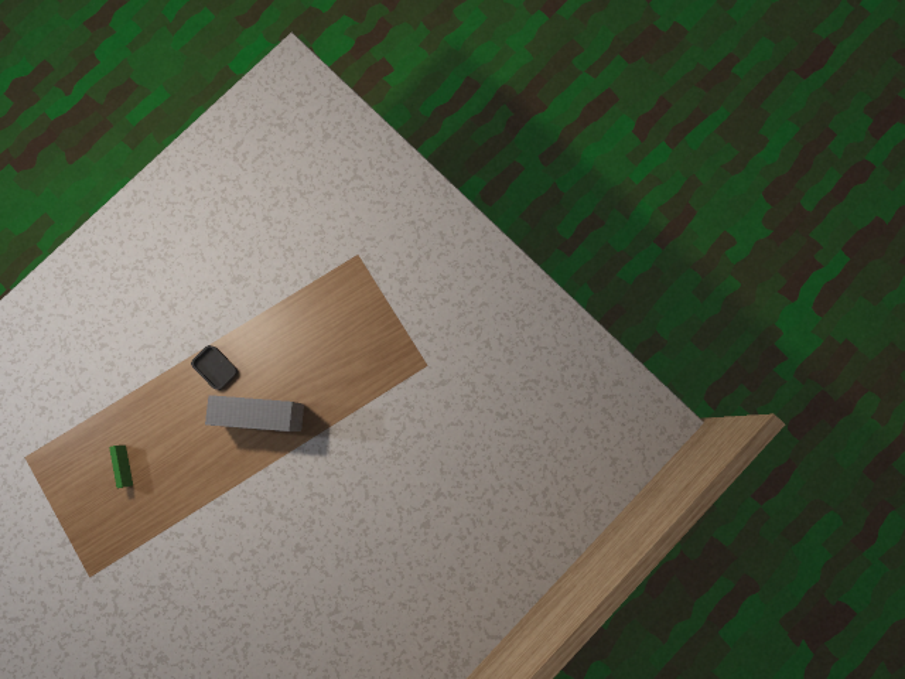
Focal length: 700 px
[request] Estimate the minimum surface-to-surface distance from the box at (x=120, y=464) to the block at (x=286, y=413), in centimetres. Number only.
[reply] 16.2
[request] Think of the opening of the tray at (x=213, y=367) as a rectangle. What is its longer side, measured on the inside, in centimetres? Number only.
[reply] 6.1
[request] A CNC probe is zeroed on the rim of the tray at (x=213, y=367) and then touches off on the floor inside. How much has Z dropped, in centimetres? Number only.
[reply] 1.1
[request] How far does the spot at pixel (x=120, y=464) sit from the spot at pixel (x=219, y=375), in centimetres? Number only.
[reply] 20.6
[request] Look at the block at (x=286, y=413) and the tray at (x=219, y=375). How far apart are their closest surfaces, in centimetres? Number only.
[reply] 1.6
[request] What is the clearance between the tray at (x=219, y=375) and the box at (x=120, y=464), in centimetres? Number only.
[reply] 16.7
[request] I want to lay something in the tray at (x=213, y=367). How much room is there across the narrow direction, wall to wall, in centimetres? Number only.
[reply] 4.1
